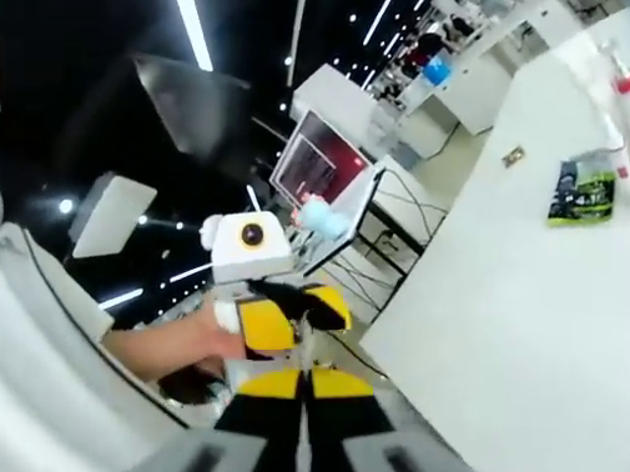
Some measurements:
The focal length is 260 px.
The monitor at <321, 160> is at a depth of 0.72 metres.
The spot at pixel <149, 192> sits 2.48 metres from the camera.
From where the picture was taken, the spot at pixel <507, 306> is about 0.26 metres away.
Seen from the camera, the spot at pixel <458, 124> lies at a depth of 3.41 metres.
The distance between the lens and the spot at pixel <318, 39> is 3.46 metres.
Looking through the camera, the spot at pixel <429, 202> is about 2.11 metres away.
Taking depth into account, the spot at pixel <458, 124> and the monitor at <321, 160> are 3.84 metres apart.
The scene depth at the spot at pixel <238, 122> is 0.60 metres.
